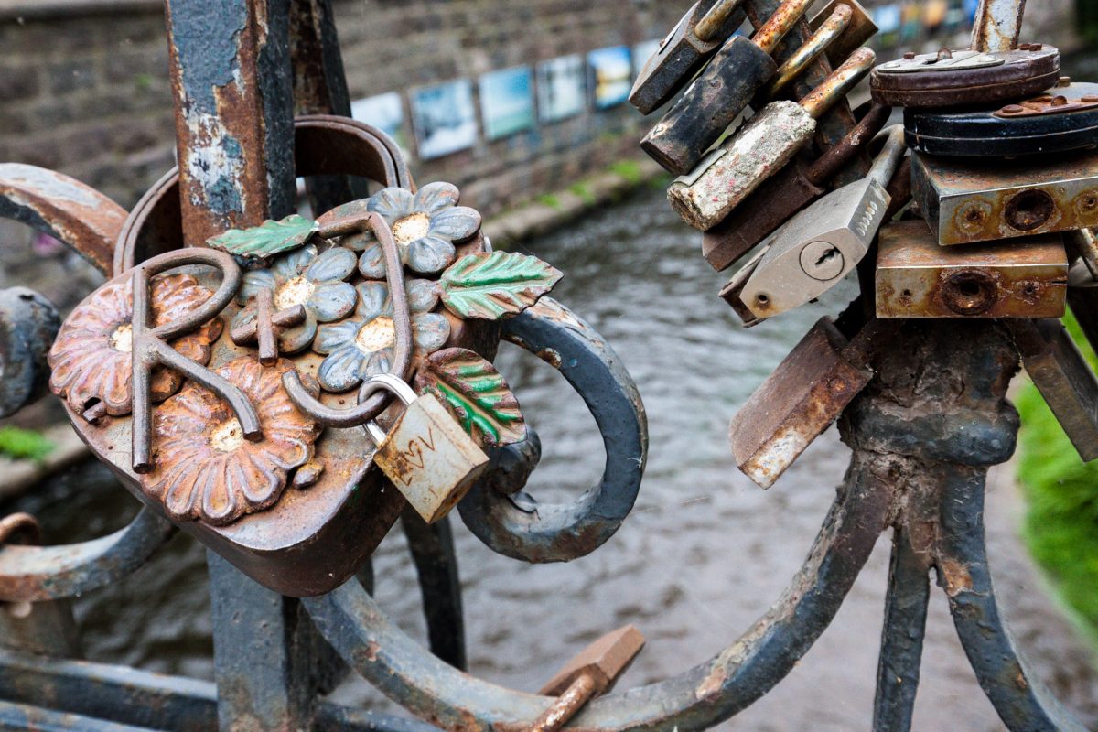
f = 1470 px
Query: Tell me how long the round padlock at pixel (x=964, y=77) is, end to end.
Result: 69 millimetres.
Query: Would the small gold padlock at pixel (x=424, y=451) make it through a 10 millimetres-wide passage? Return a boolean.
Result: False
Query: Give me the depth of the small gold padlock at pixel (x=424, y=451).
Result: 536 millimetres.
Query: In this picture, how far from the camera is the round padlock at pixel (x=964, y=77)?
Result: 529 millimetres.
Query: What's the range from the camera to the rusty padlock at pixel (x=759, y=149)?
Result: 558 millimetres.
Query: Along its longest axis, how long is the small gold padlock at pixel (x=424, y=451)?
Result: 55 millimetres.
